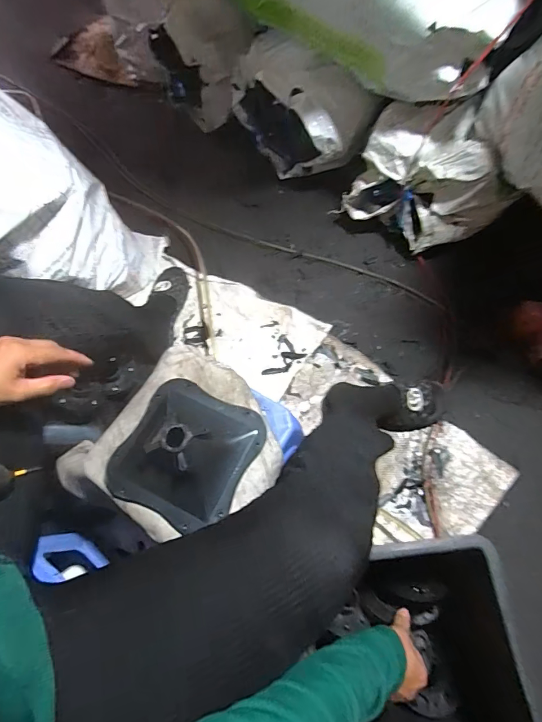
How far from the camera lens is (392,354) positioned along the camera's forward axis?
3.009 feet

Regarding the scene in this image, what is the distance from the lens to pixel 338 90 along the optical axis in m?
0.922

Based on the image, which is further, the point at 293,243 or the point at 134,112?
the point at 134,112

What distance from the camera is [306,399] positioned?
2.838 ft

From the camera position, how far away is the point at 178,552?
1.382ft

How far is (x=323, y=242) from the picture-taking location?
1.069 m

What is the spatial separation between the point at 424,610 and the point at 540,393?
574 millimetres

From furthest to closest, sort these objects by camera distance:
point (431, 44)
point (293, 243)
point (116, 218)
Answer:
point (293, 243), point (116, 218), point (431, 44)

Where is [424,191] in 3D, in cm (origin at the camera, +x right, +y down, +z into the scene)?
(36.0, -39.7, 91.7)

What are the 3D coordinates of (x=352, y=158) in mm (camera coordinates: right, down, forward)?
(228, -564, 1090)

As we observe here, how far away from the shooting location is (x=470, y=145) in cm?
83.6

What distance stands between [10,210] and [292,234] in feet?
2.188

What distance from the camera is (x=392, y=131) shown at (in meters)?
0.905

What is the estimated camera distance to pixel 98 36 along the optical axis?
165.1cm

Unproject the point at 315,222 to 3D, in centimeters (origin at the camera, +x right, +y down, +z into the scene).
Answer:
(12.7, -39.1, 110.6)

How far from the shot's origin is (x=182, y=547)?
16.77 inches

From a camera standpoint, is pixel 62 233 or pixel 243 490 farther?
pixel 62 233

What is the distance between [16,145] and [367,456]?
2.802 feet

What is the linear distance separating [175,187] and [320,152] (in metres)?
0.628

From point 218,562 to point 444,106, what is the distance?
101.6cm

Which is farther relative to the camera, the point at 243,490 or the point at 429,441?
the point at 429,441

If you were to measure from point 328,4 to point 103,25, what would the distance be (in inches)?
52.88

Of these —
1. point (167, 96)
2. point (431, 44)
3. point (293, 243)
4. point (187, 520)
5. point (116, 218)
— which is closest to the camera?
point (187, 520)
